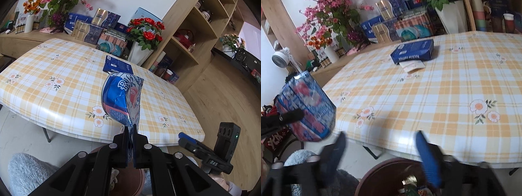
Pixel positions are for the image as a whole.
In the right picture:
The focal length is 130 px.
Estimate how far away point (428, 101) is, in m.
0.28
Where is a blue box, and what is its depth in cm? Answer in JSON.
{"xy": [412, 52], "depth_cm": 41.6}
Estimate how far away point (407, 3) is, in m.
0.69
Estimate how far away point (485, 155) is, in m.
0.14
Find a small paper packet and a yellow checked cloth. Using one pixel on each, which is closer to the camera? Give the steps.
Small paper packet: pixel (412, 65), depth ≈ 40.1 cm
Yellow checked cloth: pixel (465, 92), depth ≈ 24.2 cm
Compare the depths: 24.2 < 40.1
Closer: yellow checked cloth
